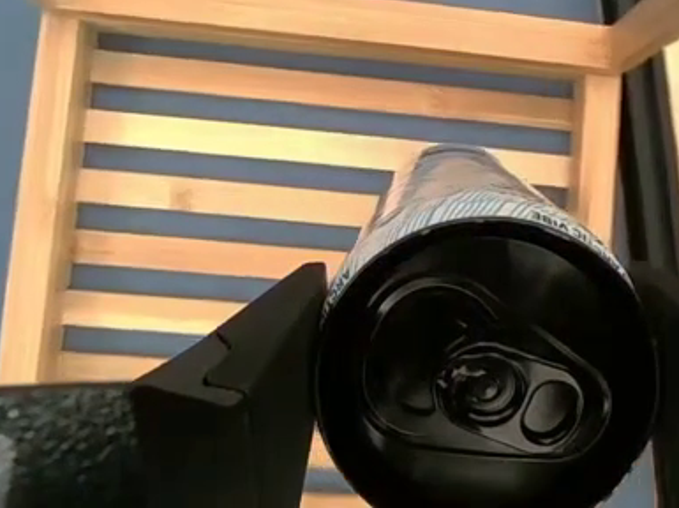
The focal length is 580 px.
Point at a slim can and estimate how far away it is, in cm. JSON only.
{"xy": [466, 336], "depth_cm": 8.7}
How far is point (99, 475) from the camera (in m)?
0.038
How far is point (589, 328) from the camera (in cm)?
8.7
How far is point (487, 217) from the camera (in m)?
0.086
